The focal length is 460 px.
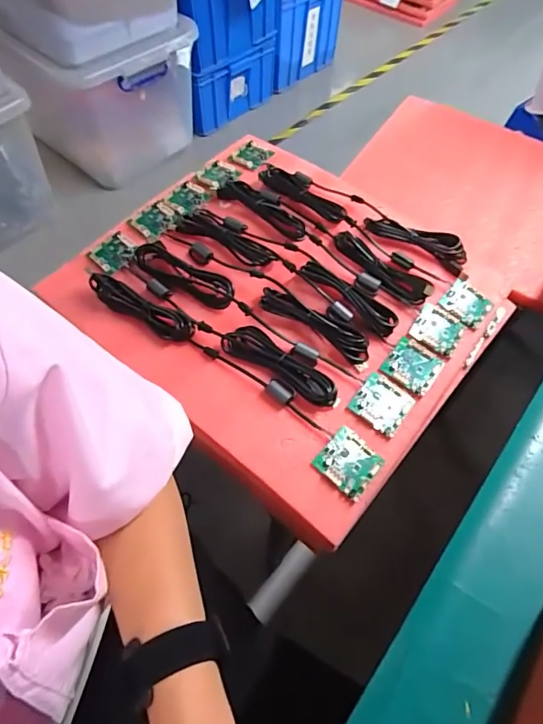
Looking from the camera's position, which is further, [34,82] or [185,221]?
[34,82]

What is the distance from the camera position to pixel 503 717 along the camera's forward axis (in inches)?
9.93

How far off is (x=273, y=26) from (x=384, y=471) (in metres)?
1.77

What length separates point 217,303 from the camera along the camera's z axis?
1.908 ft

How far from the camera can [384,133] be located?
3.130 feet

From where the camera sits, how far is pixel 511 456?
0.33 m

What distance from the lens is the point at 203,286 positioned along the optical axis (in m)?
0.59

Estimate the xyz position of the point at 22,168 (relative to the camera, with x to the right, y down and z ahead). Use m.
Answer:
(-0.694, -0.545, 1.284)

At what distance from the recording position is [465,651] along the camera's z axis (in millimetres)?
271

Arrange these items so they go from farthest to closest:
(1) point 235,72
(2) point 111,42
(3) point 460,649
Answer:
(1) point 235,72
(2) point 111,42
(3) point 460,649

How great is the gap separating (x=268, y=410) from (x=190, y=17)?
1.45m

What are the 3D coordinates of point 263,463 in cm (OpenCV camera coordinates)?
(-0.7, 10.3, 49.2)

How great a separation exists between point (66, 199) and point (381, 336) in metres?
1.50

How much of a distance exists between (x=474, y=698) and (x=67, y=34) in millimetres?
1441

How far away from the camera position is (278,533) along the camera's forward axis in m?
1.02

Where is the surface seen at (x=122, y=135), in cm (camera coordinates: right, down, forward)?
(-46.9, -71.7, 142.7)

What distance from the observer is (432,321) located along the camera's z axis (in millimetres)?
581

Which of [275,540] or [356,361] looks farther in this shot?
[275,540]

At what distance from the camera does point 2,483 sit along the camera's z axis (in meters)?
0.21

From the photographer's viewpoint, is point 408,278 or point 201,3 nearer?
point 408,278

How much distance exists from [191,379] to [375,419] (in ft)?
0.70

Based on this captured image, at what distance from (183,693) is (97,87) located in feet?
4.73

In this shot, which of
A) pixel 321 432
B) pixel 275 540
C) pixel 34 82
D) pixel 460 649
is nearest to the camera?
pixel 460 649
